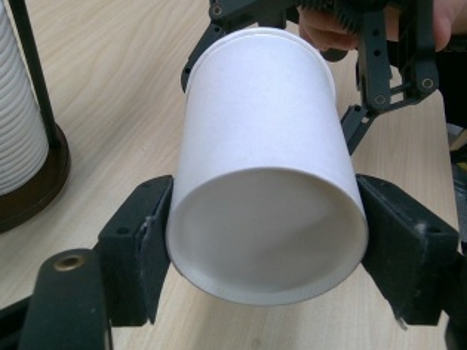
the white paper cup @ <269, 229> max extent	9.7 centimeters
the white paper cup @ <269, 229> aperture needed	4.8 centimeters
